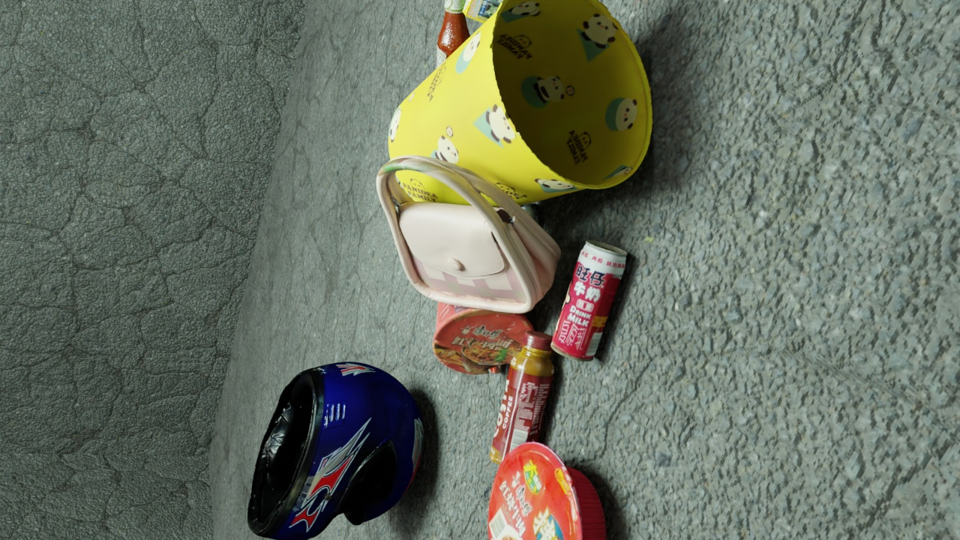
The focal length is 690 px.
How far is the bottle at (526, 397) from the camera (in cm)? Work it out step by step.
Opposite edges: (529, 331), (500, 463)
Physical span ≈ 17.3 cm
Span in the image = √((529 - 500)² + (463 - 331)²) = 135 px
Depth = focal length × physical span / span in the image = 690 × 17.3 / 135 = 88.4 cm
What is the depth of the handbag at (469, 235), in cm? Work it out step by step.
Opposite edges: (375, 185), (554, 275)
Physical span ≈ 23.5 cm
Span in the image = √((554 - 375)² + (275 - 185)²) = 200 px
Depth = focal length × physical span / span in the image = 690 × 23.5 / 200 = 81.1 cm
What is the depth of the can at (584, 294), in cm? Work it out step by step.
Opposite edges: (607, 244), (569, 357)
Physical span ≈ 13.8 cm
Span in the image = √((607 - 569)² + (357 - 244)²) = 119 px
Depth = focal length × physical span / span in the image = 690 × 13.8 / 119 = 80.0 cm
